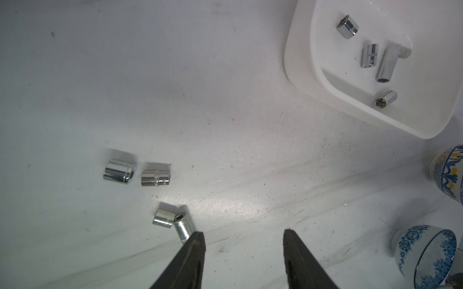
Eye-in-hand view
For horizontal alignment with the stationary gripper, must the bowls @ (x=411, y=247) be moved to the left?
Yep
Are my jaws positioned on the left of the sockets?
Nope
Quick one: is the sockets farther from the lens than the bowls @ (x=411, y=247), or closer?
Closer
For reaching the bowls @ (x=411, y=247), does the sockets go up or down in the picture?
Down
